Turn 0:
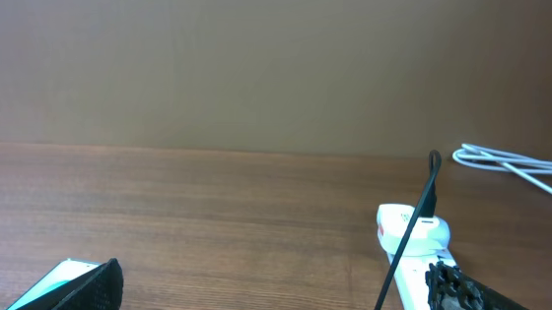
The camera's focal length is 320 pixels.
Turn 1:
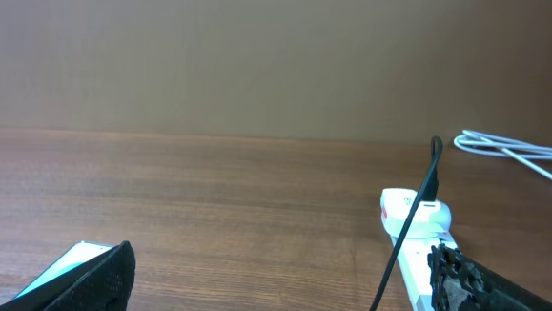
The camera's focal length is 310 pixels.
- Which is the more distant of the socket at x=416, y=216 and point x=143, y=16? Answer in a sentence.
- Comparing point x=143, y=16 and the socket at x=416, y=216, the more distant object is point x=143, y=16.
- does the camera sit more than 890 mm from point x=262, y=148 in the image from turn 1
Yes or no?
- no
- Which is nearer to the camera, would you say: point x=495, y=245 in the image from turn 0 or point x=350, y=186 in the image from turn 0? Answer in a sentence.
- For point x=495, y=245 in the image from turn 0 versus point x=350, y=186 in the image from turn 0, closer to the camera is point x=495, y=245 in the image from turn 0.
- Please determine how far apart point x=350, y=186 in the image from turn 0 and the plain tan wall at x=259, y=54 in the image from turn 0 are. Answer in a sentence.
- The distance of point x=350, y=186 in the image from turn 0 from the plain tan wall at x=259, y=54 in the image from turn 0 is about 282 mm.
